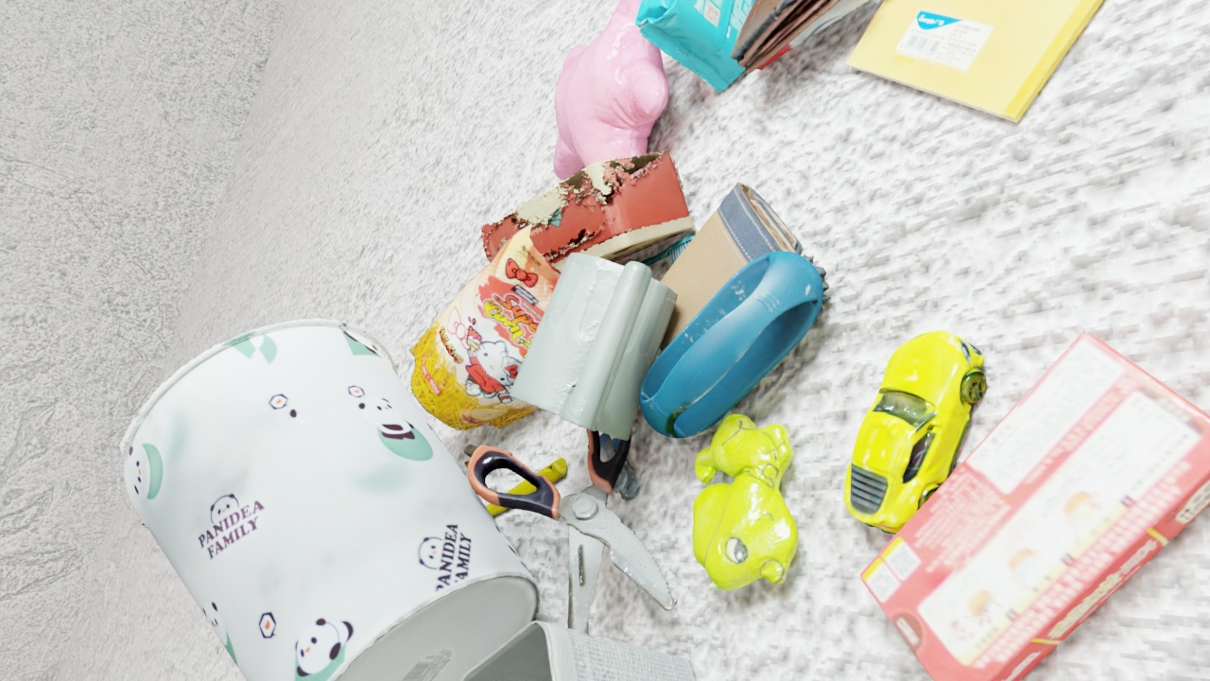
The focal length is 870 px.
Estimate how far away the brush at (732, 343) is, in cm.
51.5
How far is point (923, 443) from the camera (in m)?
0.41
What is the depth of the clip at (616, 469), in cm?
61.2
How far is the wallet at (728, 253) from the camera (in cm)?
58.2
